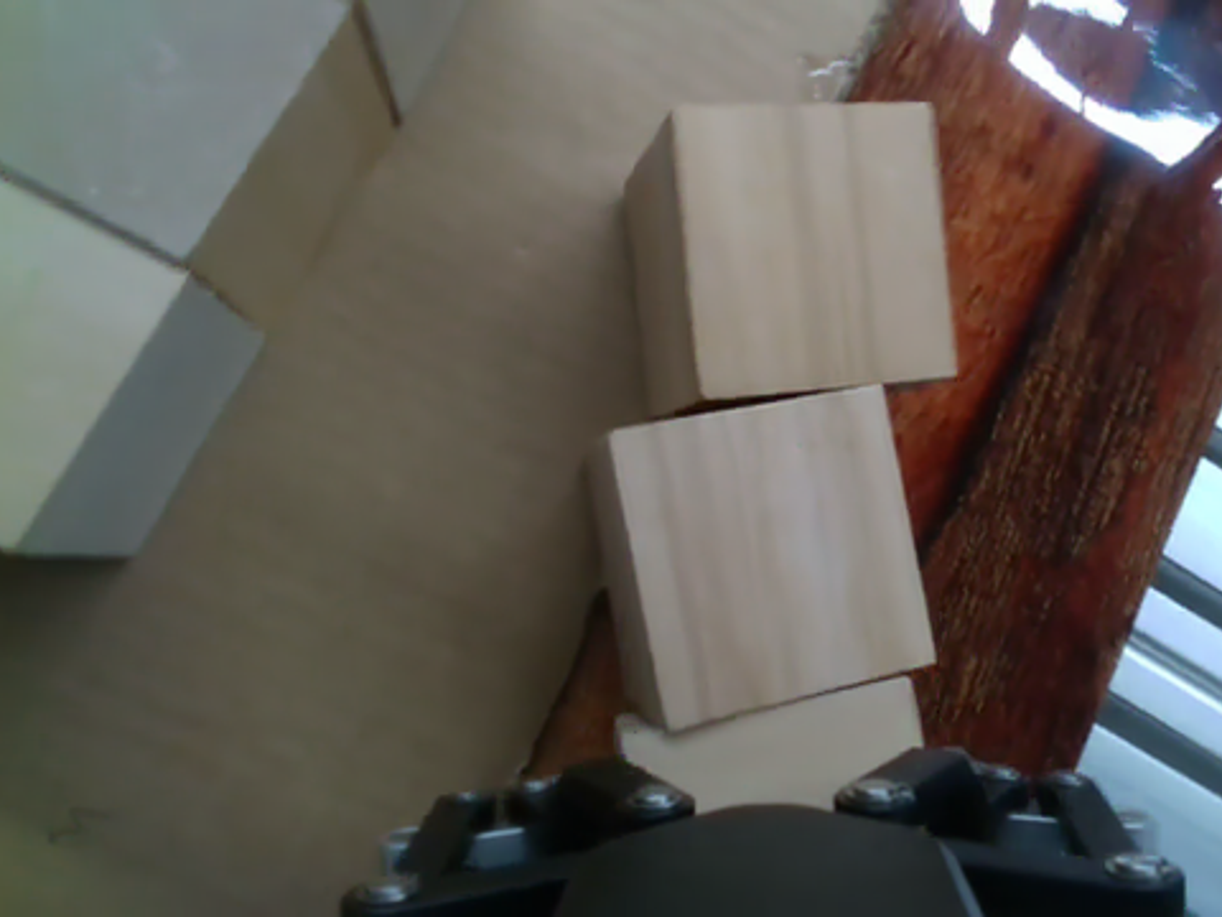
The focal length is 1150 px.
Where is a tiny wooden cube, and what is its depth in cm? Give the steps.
Position in the image: (780, 192)
Endpoints: (773, 106), (802, 389)
Size in pixels = sqrt((802 - 773)^2 + (389 - 106)^2) = 284 px
True size: about 6.0 cm
Distance = focal length * true size / size in pixels = 1150 * 6.0 / 284 = 24.3 cm
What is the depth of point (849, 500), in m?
0.238
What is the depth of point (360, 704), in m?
0.268
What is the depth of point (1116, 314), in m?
0.321
